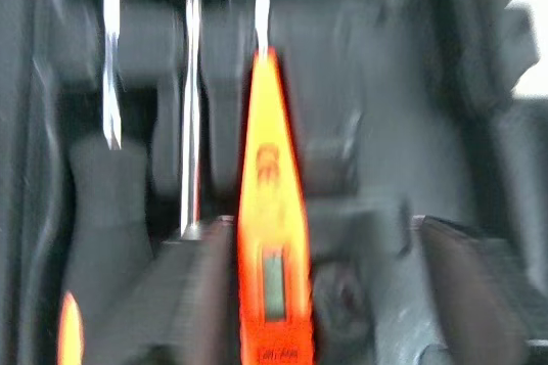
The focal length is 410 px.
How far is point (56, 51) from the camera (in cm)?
10.9
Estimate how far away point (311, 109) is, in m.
0.108
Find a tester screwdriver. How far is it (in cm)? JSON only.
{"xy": [274, 268], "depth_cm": 9.9}
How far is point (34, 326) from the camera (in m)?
0.097
